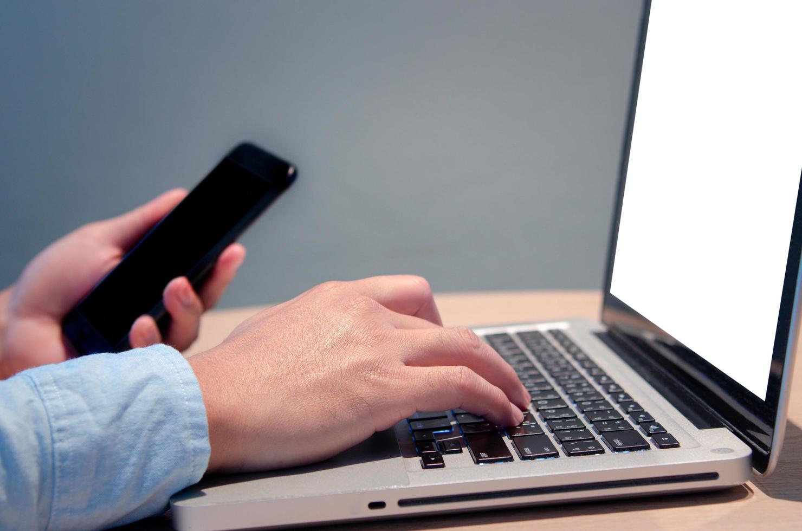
Q: Report the longest visible dimension of the black smartphone at (x=179, y=248). In centimetres, please. Leave out the unit.
A: 15.1
Q: Estimate how far the laptop keyboard at (x=549, y=412) lies from the black smartphone at (x=179, y=248) in the physical scene. In centimetres, please. Leave out the unit.
A: 24.2
Q: Which one is closer up, the laptop keyboard or the black smartphone at (x=179, y=248)?
A: laptop keyboard
